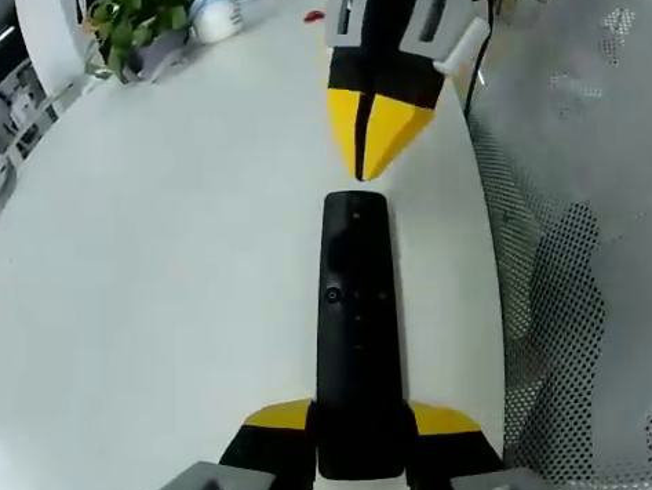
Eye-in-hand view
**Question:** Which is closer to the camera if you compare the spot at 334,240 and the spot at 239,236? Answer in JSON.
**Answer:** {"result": "spot at 334,240"}

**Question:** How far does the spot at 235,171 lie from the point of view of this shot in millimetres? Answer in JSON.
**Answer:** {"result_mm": 215}

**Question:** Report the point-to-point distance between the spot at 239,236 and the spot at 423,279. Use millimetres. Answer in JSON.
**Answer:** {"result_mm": 114}

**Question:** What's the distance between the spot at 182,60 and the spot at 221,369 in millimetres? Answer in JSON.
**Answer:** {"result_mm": 564}

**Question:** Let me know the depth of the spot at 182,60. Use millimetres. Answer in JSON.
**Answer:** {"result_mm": 430}

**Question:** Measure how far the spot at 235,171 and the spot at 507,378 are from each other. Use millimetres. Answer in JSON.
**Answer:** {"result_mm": 228}

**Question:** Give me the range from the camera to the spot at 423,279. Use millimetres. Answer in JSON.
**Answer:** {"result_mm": 148}

